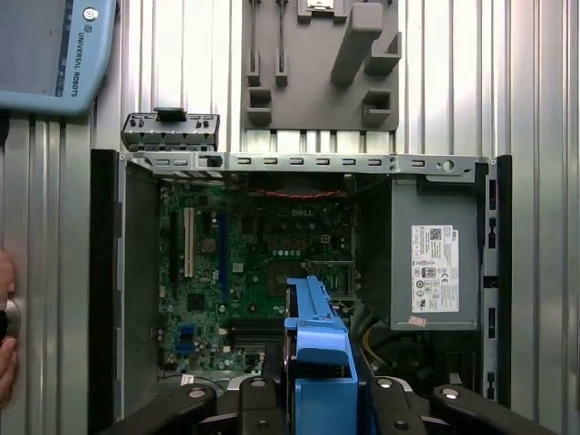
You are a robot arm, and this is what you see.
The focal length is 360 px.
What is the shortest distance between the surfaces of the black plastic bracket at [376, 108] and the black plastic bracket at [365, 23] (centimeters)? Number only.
2
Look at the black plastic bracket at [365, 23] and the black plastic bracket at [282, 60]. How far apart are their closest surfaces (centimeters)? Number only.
6
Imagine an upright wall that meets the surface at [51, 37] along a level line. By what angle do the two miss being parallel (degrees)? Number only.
90
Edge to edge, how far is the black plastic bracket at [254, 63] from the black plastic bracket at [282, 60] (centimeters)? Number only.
2
